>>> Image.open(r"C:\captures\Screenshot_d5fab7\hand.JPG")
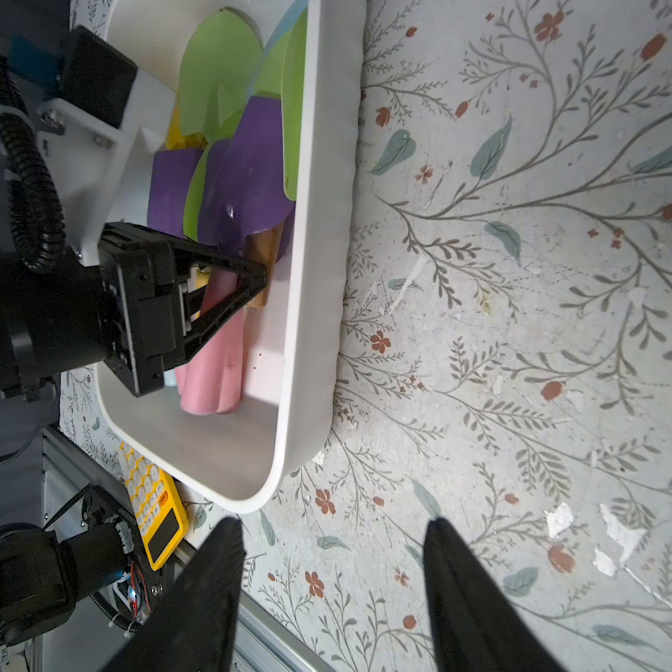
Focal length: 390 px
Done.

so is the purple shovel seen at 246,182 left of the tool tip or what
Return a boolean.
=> True
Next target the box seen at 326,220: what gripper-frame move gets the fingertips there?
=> Left by 0.008 m, up by 0.036 m, forward by 0.161 m.
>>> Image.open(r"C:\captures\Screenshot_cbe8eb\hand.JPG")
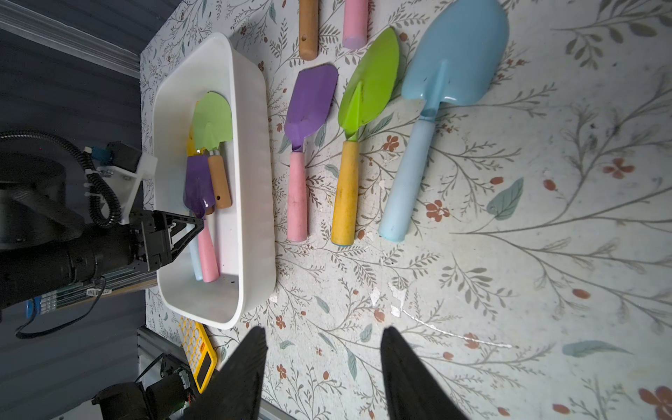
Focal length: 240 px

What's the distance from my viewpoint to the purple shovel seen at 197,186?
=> 0.386 m.
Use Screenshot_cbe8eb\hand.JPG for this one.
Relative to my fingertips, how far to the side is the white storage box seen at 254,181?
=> Left by 0.091 m.
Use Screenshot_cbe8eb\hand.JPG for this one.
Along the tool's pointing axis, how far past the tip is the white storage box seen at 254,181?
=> 0.212 m.
